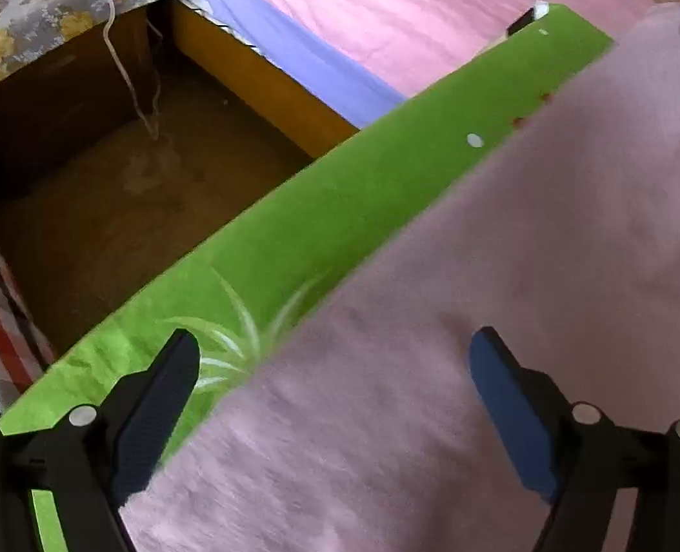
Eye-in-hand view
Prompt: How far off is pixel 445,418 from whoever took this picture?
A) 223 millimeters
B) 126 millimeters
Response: B

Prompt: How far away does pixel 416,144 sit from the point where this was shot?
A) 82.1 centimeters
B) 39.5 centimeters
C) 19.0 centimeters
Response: C

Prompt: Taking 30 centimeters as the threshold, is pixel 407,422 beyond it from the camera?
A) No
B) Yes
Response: A

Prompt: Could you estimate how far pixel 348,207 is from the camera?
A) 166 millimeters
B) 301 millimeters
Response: A

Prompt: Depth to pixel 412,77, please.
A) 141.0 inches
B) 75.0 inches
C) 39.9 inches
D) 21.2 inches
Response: D

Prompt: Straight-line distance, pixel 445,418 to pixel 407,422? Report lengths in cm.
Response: 1.4 centimeters.

